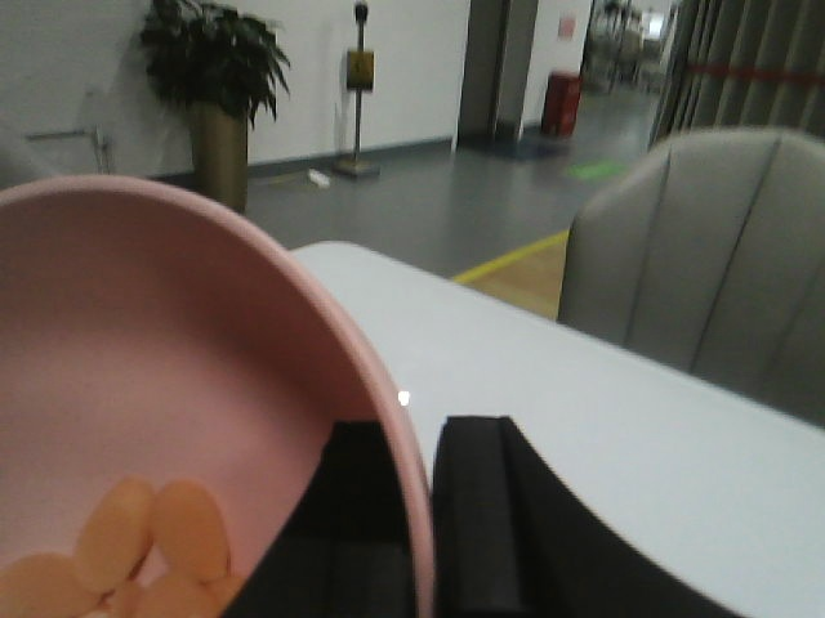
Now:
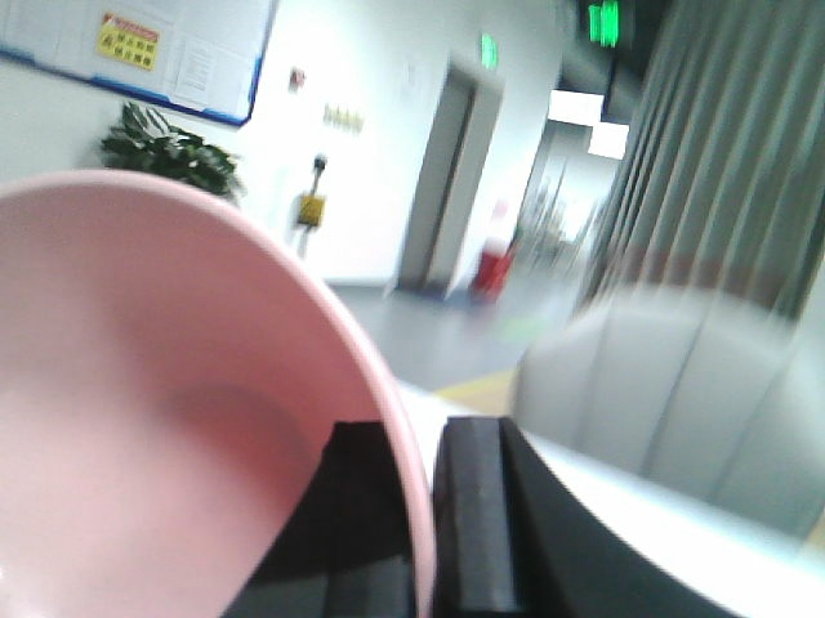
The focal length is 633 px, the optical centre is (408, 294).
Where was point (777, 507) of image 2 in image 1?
out of view
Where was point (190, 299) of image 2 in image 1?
[49, 355]
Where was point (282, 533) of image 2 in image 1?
on the gripper
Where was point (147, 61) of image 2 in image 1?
out of view
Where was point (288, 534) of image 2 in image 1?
on the gripper
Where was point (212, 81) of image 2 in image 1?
out of view
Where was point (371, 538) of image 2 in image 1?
on the gripper
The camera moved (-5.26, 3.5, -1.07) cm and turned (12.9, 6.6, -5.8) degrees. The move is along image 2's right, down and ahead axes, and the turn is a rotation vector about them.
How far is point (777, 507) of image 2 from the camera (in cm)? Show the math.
Same point in image 1: out of view, so can't triangulate
Estimated depth ≈ 91.5 cm
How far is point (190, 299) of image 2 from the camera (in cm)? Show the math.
Same point in image 1: (49, 355)
Lens distortion: small
Corrected for the turn = (49, 355) rotated by (-12.9, -6.6, 5.8) degrees = (-87, 469)
Shift in x = -87 − 190 = -277 px
Pixels from centre = -87 − 408 = -495 px
Depth = (focal length × move right − pixels from centre × move ahead) / shift = (633 × (-5.26) − (-495) × (-1.07)) / (-277) = (-3329.58 − 529.65) / (-277) = -3859.23 / (-277) = 13.9 cm
